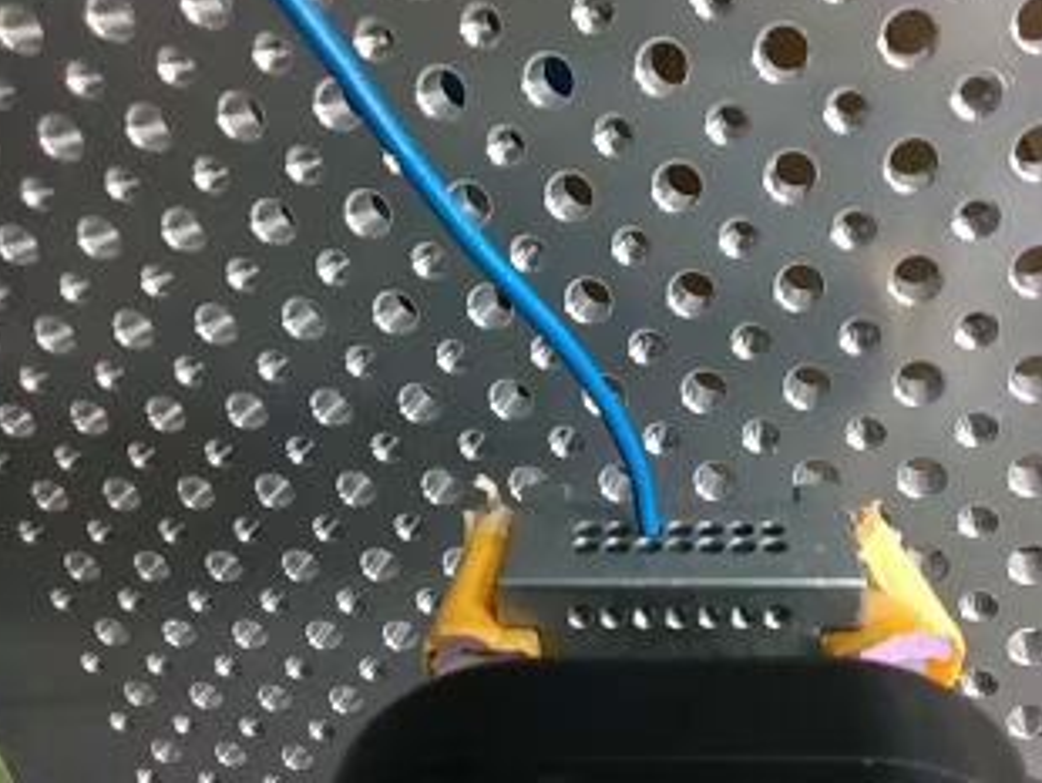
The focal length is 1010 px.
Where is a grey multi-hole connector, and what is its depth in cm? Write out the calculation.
Position in the image: (724, 589)
Endpoints: (502, 574), (862, 574)
Size in the image = 862 - 502 = 360 px
Actual size ≈ 4.0 cm
Distance = focal length × actual size / size in the image = 1010 × 4.0 / 360 = 11.2 cm
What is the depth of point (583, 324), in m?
0.195
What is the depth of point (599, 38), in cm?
17.0
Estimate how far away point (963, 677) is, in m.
0.214
